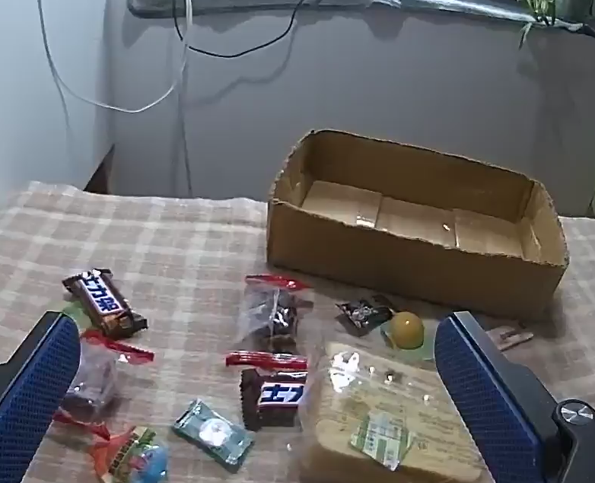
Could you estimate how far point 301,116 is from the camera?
85.4cm

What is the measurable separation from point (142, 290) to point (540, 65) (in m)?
0.860

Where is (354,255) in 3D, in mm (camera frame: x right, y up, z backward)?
(45, -11, -373)

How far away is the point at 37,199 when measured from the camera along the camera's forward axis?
43.7 centimetres

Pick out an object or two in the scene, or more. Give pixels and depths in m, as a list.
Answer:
- round colourful packet (128, 462): 0.225 m
- bagged bread slice (379, 420): 0.241 m
- empty open cardboard box (417, 246): 0.350 m
- teal packet (212, 431): 0.260 m

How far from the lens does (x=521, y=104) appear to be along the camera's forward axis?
2.821 ft

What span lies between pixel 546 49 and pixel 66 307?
933mm

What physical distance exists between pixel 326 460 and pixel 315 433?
1.7 cm

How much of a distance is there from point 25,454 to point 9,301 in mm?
307

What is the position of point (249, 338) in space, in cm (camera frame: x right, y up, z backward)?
(-3.4, -7.2, -33.7)

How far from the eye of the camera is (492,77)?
2.706ft

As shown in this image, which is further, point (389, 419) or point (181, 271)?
point (181, 271)

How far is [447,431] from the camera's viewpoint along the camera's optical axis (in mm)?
243

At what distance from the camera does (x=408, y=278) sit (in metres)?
0.373

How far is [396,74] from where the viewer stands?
2.672 ft

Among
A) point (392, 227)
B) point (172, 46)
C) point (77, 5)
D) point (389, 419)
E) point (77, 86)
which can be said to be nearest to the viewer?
point (389, 419)

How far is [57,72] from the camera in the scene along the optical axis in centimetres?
53.8

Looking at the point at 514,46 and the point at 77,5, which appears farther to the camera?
the point at 514,46
